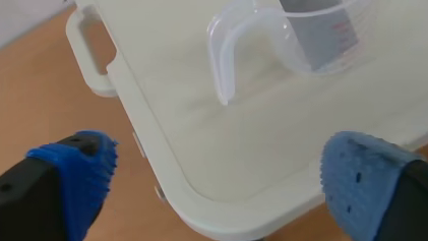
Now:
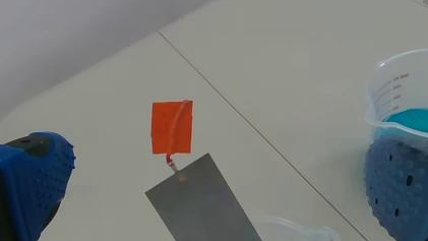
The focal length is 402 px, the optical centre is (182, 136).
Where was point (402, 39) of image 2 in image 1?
out of view
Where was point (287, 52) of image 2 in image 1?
out of view
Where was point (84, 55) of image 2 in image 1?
out of view
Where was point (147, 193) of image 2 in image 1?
out of view
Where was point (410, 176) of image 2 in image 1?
on the gripper
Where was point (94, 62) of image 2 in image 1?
out of view
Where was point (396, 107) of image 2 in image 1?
out of view
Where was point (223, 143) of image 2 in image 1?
out of view
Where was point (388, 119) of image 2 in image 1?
out of view
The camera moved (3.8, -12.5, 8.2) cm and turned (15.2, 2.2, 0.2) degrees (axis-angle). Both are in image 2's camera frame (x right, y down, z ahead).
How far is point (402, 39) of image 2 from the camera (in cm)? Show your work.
Match in image 1: out of view, so can't triangulate
Depth ~ 42.7 cm
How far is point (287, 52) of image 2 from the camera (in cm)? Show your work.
Match in image 1: out of view, so can't triangulate
Depth ~ 46.7 cm
